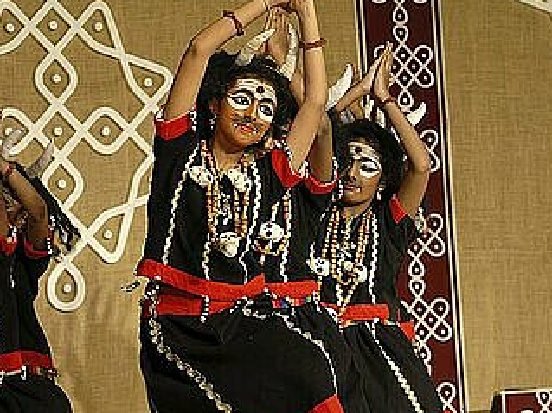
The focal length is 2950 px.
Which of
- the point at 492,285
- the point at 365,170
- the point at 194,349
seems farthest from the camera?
the point at 492,285

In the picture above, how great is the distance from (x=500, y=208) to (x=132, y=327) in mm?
1532

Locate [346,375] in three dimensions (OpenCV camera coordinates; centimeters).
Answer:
(19, 46, 800)

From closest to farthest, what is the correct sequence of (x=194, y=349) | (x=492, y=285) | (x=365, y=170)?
(x=194, y=349), (x=365, y=170), (x=492, y=285)

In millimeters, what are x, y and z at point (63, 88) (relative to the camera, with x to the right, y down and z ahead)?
(-715, -395, 9897)

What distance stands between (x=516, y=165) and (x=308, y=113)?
119 inches

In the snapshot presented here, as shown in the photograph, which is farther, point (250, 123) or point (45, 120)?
point (45, 120)

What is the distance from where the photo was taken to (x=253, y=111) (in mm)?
7579

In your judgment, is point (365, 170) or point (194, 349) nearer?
point (194, 349)

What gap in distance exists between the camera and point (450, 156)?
34.5ft

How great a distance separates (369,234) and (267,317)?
51.7 inches

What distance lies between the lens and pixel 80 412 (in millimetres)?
9743

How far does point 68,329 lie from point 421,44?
174 centimetres

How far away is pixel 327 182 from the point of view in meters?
8.07

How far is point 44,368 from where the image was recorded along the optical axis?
8.67 m

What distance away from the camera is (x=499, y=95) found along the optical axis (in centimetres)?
1066

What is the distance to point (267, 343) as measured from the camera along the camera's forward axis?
7.29 meters

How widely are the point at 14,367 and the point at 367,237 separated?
1.11 metres

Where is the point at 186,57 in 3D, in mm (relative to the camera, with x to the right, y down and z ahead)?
(-226, -373, 7396)

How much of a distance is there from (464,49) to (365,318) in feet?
7.40

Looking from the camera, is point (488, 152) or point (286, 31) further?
point (488, 152)

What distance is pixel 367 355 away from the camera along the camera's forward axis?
851 cm

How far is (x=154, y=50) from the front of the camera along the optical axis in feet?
33.0
